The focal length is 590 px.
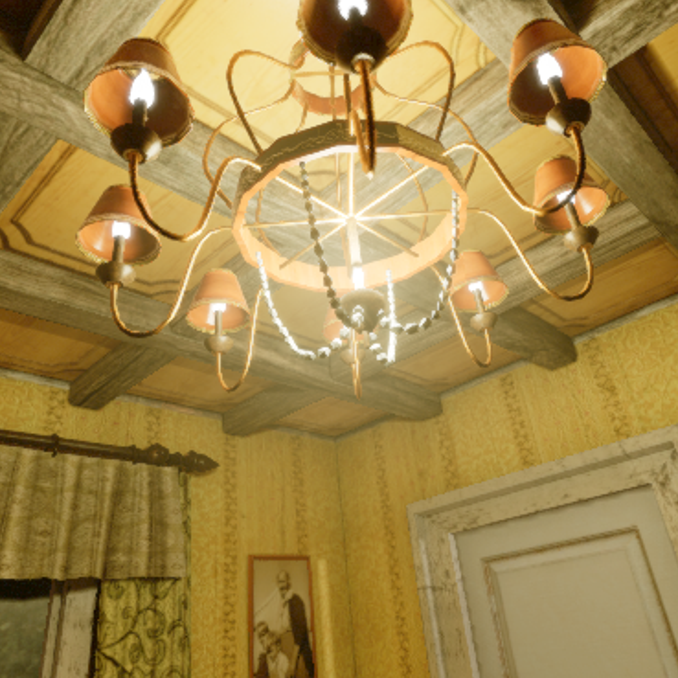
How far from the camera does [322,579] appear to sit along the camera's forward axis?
3488mm

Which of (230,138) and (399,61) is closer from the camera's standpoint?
(399,61)

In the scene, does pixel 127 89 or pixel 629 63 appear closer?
pixel 127 89

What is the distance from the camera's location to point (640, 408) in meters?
2.63

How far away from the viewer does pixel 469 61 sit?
1419 mm

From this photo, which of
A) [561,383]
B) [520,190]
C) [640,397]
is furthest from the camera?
[561,383]

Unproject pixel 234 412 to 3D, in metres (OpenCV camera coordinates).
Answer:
(-0.58, 0.40, 3.35)

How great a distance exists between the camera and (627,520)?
103 inches

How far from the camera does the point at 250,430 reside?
3394 millimetres

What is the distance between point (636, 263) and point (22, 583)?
283 centimetres

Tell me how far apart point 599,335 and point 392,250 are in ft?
4.66

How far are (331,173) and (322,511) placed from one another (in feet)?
8.13

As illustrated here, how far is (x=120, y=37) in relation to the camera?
1.17 metres

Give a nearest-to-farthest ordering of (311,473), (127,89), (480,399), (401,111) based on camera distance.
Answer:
(127,89) < (401,111) < (480,399) < (311,473)

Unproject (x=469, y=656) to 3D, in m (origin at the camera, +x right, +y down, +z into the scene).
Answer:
(0.64, 1.52, 2.95)

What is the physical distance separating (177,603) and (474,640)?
145 cm

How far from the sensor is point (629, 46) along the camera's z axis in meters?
1.28

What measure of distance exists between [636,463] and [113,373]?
7.59ft

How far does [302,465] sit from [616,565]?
182 centimetres

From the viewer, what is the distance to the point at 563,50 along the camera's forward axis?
949 mm

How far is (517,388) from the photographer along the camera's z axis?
122 inches

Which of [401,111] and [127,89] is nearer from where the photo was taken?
[127,89]

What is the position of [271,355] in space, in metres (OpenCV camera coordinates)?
(-0.29, 0.06, 2.62)
